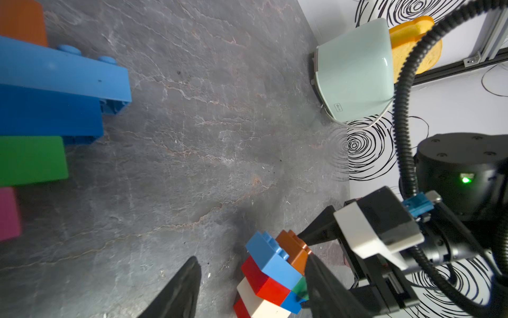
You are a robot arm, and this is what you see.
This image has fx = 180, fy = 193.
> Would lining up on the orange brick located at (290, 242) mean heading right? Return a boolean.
true
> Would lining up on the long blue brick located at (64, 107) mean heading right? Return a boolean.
false
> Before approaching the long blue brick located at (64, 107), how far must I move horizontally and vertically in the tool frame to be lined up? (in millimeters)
left by 89 mm; up by 71 mm
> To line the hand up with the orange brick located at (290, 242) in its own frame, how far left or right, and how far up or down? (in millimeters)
right by 41 mm; down by 70 mm
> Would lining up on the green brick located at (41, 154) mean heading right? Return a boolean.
false
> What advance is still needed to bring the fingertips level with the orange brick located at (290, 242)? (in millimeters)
70 mm
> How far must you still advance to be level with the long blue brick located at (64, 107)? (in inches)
0.9 in
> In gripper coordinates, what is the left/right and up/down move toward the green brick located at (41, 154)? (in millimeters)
left by 92 mm; up by 56 mm
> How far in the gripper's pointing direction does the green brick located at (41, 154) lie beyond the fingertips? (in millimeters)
8 mm
